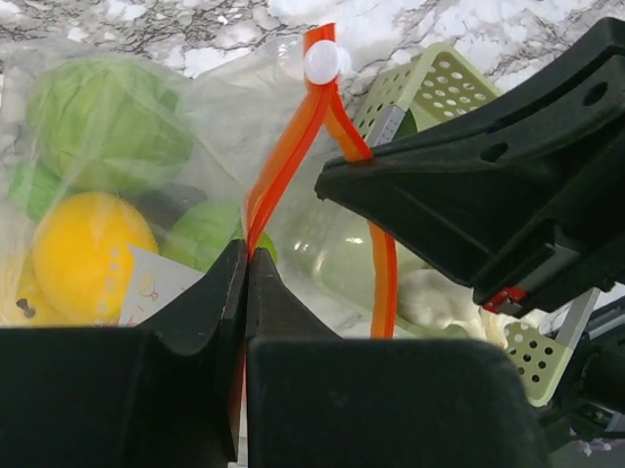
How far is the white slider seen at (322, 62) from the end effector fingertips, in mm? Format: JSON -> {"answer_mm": 72}
